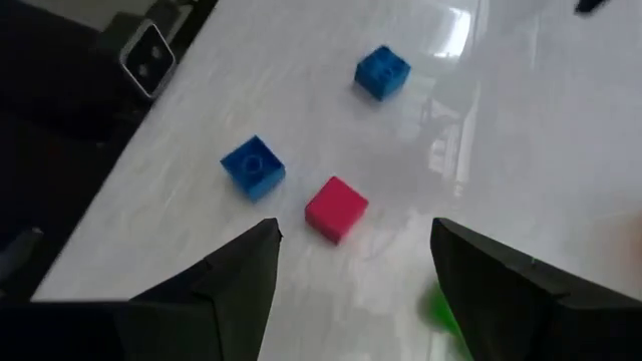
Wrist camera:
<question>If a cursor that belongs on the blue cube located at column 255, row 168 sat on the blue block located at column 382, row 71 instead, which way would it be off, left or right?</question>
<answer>Right</answer>
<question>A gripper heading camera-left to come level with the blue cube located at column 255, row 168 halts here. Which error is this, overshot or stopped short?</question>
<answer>Stopped short</answer>
